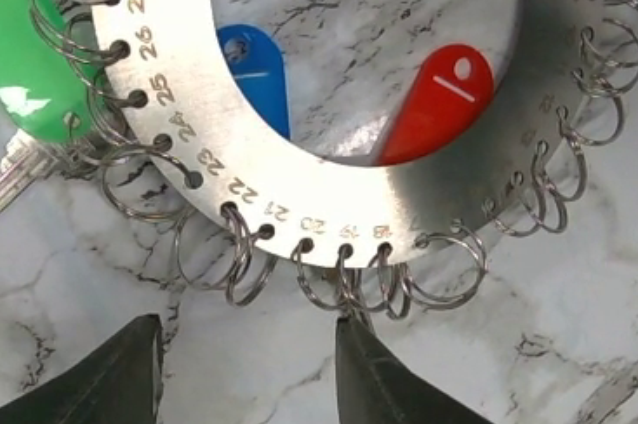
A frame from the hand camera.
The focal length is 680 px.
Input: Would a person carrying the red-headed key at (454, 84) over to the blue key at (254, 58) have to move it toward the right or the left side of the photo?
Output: left
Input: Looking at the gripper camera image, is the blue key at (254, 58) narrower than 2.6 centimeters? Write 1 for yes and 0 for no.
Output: 1
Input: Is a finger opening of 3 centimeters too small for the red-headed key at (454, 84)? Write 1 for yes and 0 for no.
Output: 0
